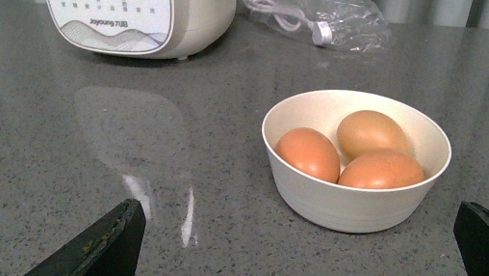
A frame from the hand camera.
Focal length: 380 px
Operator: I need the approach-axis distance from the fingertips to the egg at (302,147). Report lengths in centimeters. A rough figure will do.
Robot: 13 cm.
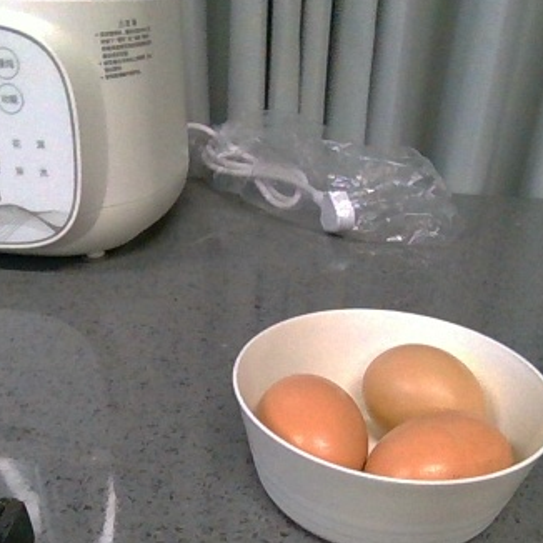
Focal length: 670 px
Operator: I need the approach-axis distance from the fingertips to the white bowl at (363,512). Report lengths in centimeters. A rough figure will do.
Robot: 9 cm.
